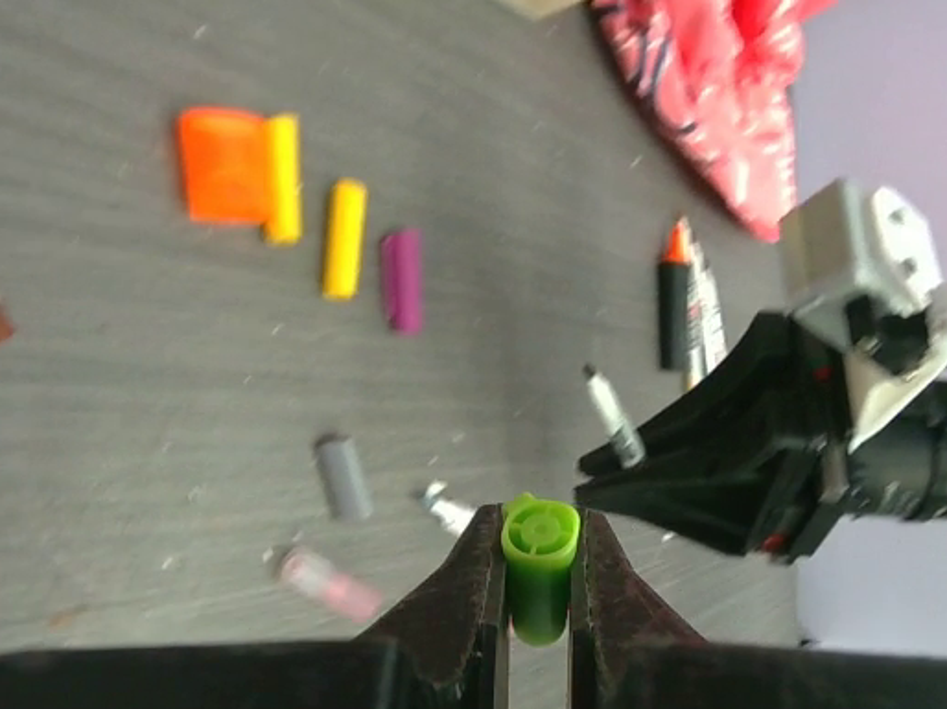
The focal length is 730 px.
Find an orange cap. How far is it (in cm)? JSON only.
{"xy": [222, 139], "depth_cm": 22.2}
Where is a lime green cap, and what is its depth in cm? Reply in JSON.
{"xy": [540, 529], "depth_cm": 11.8}
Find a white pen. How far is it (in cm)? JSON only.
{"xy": [623, 437], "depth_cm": 29.7}
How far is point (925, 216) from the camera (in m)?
0.704
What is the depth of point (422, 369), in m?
0.309
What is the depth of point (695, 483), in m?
0.278
